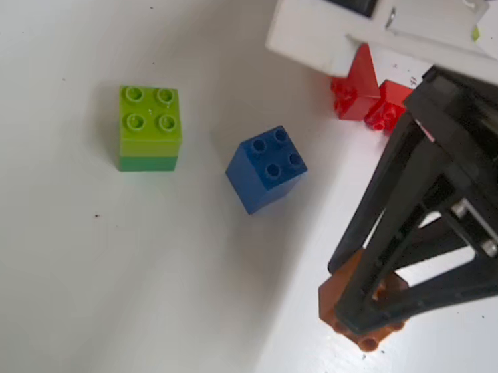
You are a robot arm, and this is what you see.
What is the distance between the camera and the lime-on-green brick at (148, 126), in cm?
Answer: Close to 24.0 cm.
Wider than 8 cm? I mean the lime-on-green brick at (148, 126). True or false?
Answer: False
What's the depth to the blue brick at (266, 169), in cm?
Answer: 25.6 cm from the camera.
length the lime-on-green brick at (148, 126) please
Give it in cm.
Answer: Around 4.6 cm, longest side.
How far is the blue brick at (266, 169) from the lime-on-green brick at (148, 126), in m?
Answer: It's about 0.068 m.
